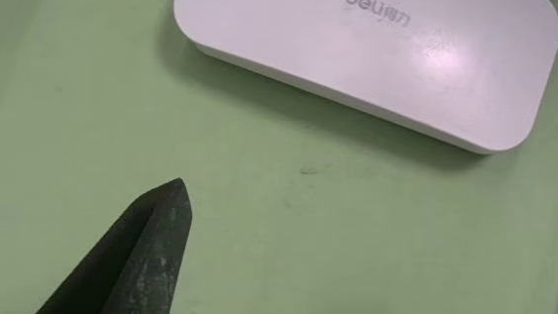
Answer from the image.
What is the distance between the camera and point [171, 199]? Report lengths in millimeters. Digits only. 117
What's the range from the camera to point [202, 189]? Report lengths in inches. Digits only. 9.6
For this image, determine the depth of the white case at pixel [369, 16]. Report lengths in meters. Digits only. 0.219
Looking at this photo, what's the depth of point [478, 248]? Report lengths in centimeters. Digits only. 23.4
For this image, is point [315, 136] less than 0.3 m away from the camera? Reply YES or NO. YES
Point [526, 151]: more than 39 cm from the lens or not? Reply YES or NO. NO
